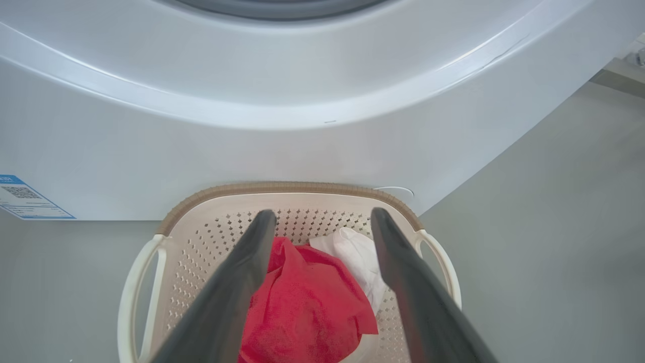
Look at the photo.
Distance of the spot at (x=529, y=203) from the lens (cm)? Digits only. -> 60.0
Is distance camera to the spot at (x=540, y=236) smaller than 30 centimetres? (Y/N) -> N
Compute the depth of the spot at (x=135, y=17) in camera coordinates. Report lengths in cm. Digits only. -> 15.7
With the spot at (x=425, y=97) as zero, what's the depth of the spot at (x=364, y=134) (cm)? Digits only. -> 3.5
